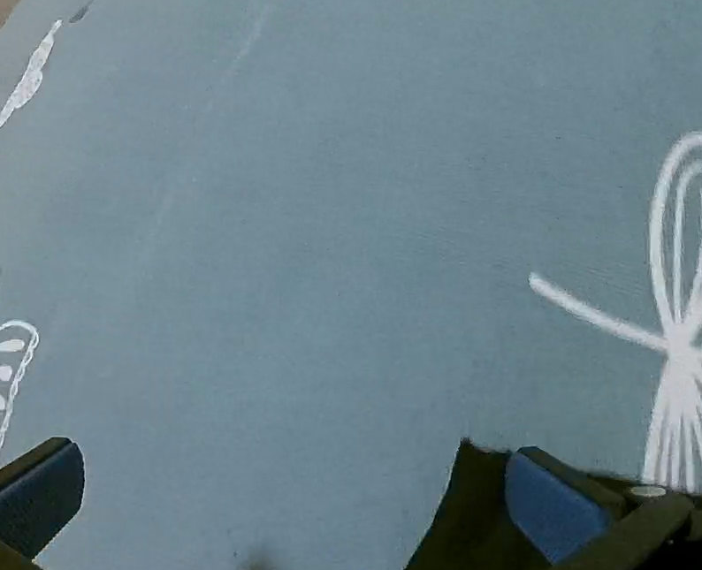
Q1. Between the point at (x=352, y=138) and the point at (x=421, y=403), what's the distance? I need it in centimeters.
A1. 12 cm

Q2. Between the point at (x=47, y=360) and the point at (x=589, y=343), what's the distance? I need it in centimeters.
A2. 29 cm

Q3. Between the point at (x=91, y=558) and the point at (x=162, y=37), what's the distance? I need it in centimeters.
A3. 34 cm

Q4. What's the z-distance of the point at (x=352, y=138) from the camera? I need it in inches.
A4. 10 in

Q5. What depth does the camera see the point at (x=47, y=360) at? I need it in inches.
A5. 13 in

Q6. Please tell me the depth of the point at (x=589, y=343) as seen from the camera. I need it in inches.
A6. 7 in

